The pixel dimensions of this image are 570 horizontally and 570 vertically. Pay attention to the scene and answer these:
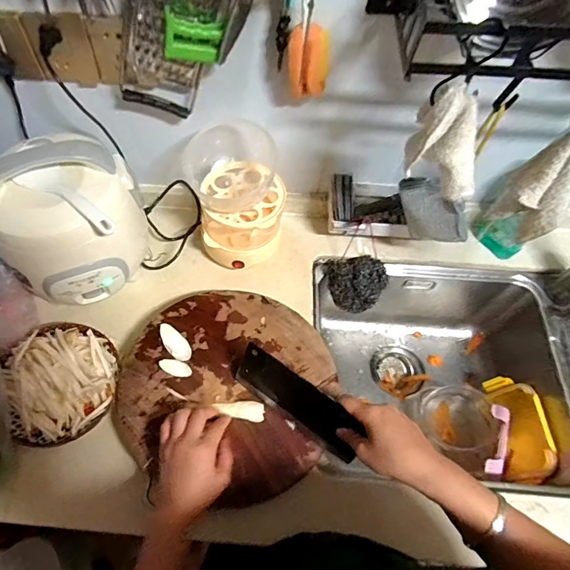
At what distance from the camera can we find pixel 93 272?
0.580m

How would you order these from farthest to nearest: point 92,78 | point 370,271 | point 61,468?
point 370,271, point 92,78, point 61,468

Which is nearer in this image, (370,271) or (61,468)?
(61,468)

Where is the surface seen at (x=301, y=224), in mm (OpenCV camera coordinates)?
(26, -111, 798)

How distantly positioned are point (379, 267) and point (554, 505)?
1.401 ft

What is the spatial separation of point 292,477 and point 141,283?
42.0cm

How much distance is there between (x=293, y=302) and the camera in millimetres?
748

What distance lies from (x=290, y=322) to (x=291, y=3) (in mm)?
417

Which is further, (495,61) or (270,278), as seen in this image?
(270,278)

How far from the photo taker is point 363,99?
644mm

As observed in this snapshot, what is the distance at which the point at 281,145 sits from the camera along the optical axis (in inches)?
28.41

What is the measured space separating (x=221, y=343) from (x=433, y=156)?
1.230ft

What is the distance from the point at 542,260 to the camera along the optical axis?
82.3 cm

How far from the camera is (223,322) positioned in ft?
2.111

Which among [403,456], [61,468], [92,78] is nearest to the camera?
[403,456]

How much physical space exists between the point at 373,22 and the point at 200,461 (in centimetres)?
58.7

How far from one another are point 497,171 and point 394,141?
19.8 centimetres

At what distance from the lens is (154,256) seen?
75.5 centimetres

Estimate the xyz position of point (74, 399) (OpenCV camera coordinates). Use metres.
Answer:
(-0.306, 0.167, 0.549)

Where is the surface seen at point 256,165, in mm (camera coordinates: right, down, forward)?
(-53, -200, 709)

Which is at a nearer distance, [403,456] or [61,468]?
[403,456]

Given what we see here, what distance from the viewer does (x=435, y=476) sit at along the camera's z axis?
42.1 centimetres

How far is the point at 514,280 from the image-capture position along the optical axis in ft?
2.687
